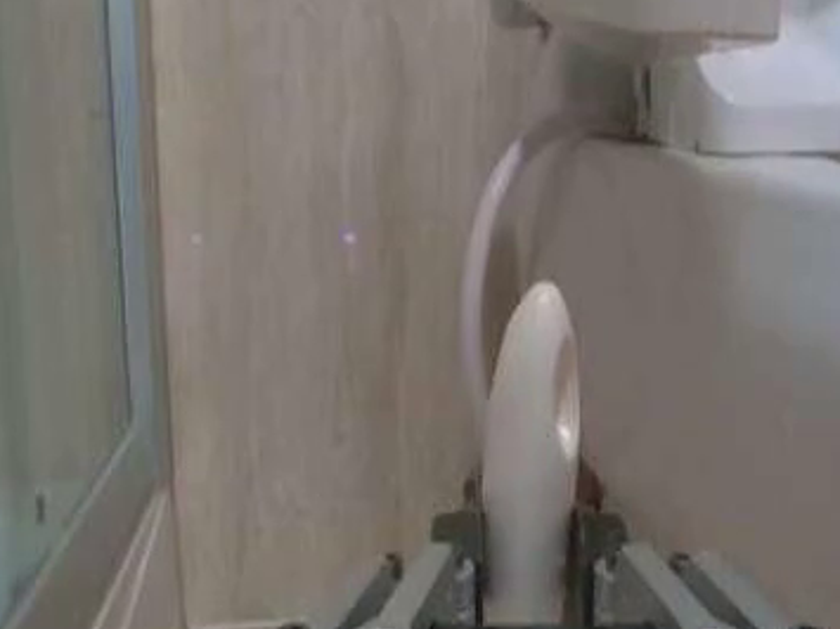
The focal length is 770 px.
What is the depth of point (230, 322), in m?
0.729
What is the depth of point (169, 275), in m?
0.714
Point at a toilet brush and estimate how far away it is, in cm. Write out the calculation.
Position in the image: (535, 443)
Edges: (483, 454), (578, 454)
Size in the image = 578 − 483 = 95 px
Physical size ≈ 2.5 cm
Depth = focal length × physical size ÷ size in the image = 770 × 2.5 ÷ 95 = 20.3 cm
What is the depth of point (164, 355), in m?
0.720
